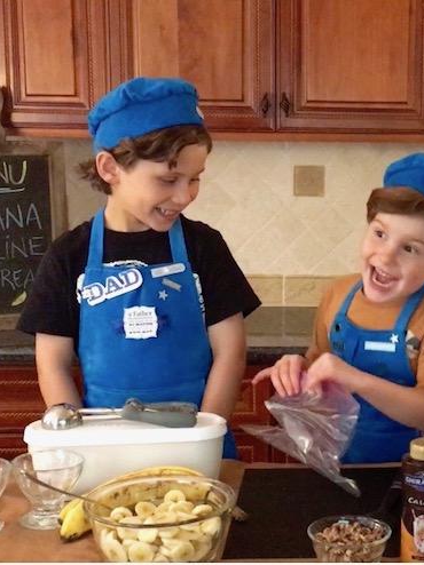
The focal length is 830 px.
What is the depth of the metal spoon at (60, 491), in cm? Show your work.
Opposite edges: (19, 471), (110, 511)
Real size across the view ≈ 12.1 cm
Apparent size = √((110 - 19)² + (511 - 471)²) = 99 px
Distance from the camera = focal length × real size / apparent size = 830 × 12.1 / 99 = 101.4 cm
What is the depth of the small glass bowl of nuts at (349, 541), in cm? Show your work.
Opposite edges: (306, 532), (391, 533)
Real size across the view ≈ 9.5 cm
Apparent size = √((391 - 306)² + (533 - 532)²) = 85 px
Distance from the camera = focal length × real size / apparent size = 830 × 9.5 / 85 = 92.8 cm
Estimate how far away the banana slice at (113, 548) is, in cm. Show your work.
Opposite edges: (107, 535), (122, 562)
Real size across the view ≈ 3.3 cm
Apparent size = √((122 - 107)² + (562 - 535)²) = 31 px
Distance from the camera = focal length × real size / apparent size = 830 × 3.3 / 31 = 88.4 cm
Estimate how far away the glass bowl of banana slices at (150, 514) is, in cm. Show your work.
Opposite edges: (84, 505), (236, 502)
Real size across the view ≈ 16.7 cm
Apparent size = √((236 - 84)² + (505 - 502)²) = 152 px
Distance from the camera = focal length × real size / apparent size = 830 × 16.7 / 152 = 91.2 cm
